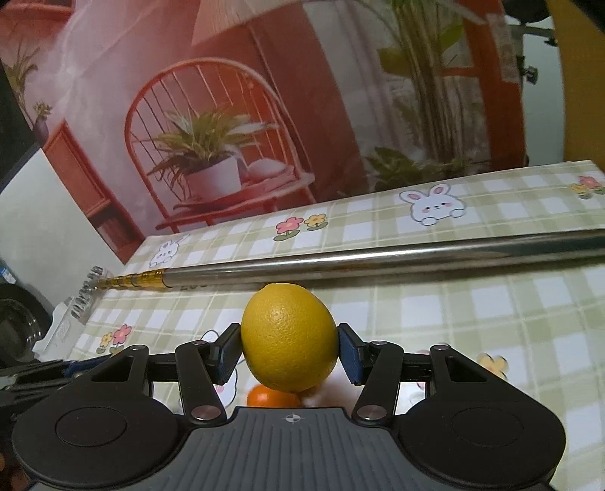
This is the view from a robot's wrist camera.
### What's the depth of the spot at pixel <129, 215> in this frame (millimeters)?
It's about 775 mm away.

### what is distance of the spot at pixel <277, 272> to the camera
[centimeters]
It's about 32 cm away.

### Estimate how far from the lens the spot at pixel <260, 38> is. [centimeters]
It's about 42 cm away.

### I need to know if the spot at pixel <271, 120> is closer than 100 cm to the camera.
yes

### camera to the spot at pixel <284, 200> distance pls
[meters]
About 0.68 m from the camera.

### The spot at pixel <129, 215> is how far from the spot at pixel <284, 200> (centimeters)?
approx 50 cm

